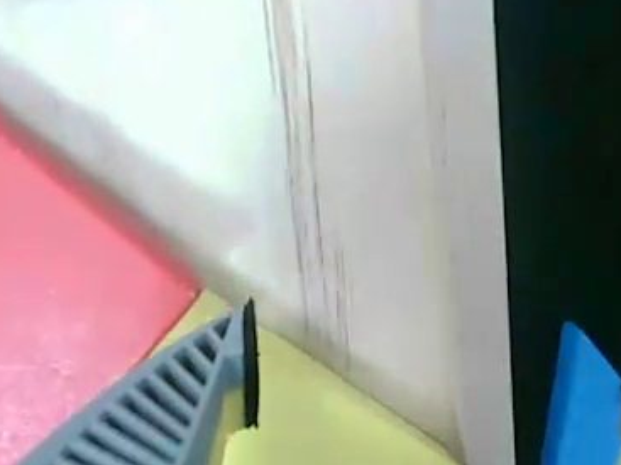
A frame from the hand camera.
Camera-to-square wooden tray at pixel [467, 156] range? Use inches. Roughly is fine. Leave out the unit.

5

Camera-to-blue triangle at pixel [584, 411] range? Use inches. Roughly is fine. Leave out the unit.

6

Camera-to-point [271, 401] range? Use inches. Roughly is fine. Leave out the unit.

6

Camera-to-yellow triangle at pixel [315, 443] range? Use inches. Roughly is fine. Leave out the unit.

6

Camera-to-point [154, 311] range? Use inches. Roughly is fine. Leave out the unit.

5

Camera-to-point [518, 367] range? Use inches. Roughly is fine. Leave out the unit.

6

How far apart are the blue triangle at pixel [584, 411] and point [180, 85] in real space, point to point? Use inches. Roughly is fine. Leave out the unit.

4

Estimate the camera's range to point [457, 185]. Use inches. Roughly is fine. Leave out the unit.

5

